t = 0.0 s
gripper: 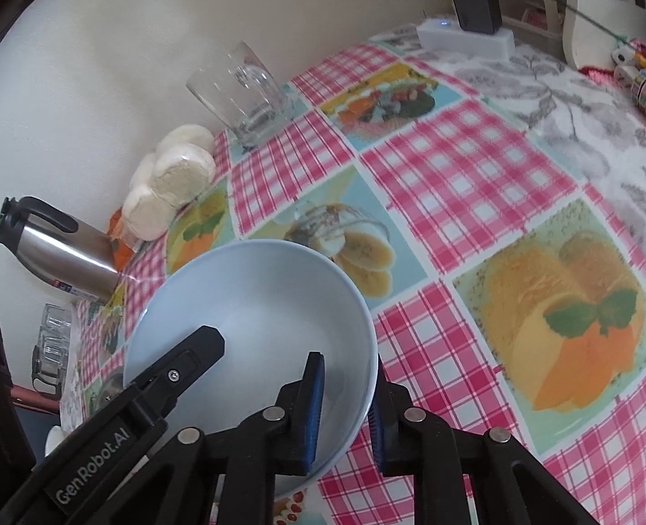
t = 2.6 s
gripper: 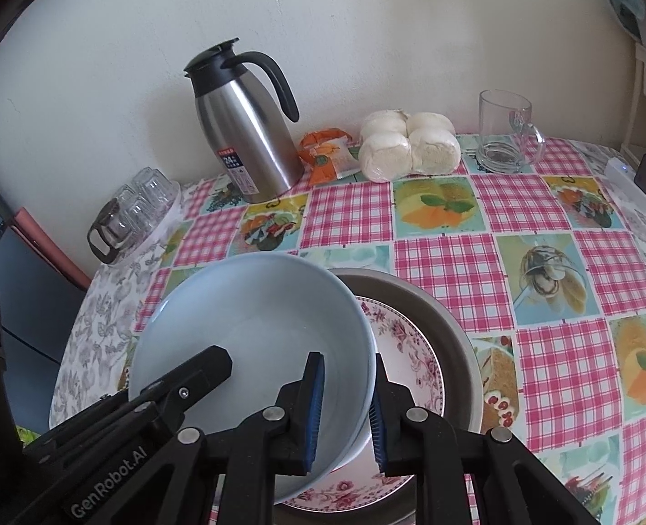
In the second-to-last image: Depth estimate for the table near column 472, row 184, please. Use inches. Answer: about 6.5 inches
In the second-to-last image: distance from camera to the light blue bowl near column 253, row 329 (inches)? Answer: about 5.8 inches
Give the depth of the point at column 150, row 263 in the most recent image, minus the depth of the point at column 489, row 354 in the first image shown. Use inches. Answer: 14.3 inches
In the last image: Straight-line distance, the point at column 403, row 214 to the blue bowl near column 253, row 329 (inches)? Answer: about 10.4 inches
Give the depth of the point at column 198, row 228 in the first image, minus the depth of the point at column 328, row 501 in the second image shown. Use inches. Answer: 5.9 inches
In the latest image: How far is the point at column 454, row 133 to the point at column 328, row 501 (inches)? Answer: about 18.5 inches
